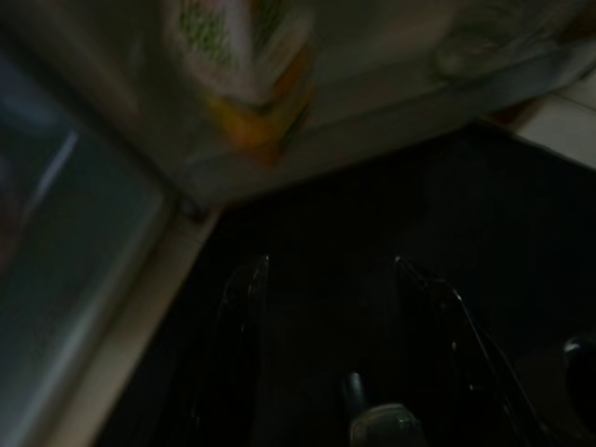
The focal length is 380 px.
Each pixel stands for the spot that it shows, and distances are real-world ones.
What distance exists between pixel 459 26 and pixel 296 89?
0.138 metres

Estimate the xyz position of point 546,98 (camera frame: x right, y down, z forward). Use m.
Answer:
(0.490, -0.246, 0.747)

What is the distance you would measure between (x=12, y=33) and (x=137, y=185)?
33.8 cm

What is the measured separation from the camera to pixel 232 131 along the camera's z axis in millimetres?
333

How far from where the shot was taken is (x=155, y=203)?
618 millimetres

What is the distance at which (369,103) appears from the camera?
363 mm

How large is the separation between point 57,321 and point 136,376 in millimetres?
173

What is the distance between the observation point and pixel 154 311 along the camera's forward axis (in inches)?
25.71

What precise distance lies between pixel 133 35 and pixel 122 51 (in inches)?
0.68

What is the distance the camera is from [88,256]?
1.738ft

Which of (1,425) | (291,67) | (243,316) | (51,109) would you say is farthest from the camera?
(1,425)

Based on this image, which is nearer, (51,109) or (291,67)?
(291,67)

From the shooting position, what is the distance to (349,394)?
611 millimetres

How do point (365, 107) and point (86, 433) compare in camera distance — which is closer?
point (365, 107)

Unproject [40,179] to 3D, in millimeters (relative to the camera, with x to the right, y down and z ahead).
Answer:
(-280, -45, 401)

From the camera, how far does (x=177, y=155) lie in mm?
340

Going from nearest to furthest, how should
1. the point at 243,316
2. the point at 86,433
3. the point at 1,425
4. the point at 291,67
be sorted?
1. the point at 243,316
2. the point at 291,67
3. the point at 1,425
4. the point at 86,433

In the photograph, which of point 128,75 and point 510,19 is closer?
point 128,75

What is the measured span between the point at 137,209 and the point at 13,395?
299 mm

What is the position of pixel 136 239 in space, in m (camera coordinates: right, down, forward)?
(-0.266, 0.030, 0.606)

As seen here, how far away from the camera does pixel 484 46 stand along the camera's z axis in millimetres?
306

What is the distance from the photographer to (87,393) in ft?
2.036

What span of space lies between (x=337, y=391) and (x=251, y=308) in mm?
597
